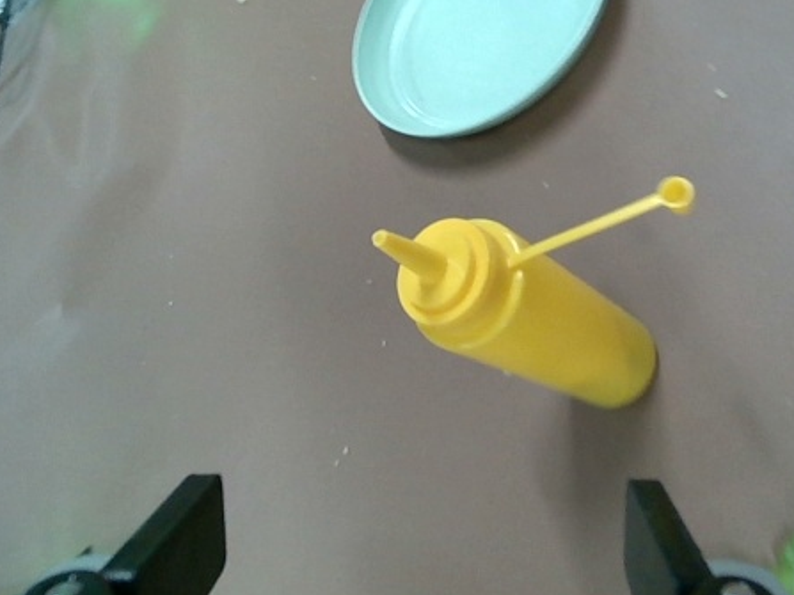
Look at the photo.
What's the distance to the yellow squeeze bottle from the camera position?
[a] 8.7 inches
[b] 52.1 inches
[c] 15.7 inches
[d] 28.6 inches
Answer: a
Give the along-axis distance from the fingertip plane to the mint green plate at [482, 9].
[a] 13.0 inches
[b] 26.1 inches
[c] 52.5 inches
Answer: a
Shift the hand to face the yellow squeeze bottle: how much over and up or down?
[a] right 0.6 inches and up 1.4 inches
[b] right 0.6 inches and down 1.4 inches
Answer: a
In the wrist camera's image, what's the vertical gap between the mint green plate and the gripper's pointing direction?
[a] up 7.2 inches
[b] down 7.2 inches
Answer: a
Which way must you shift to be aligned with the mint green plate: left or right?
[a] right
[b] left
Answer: a
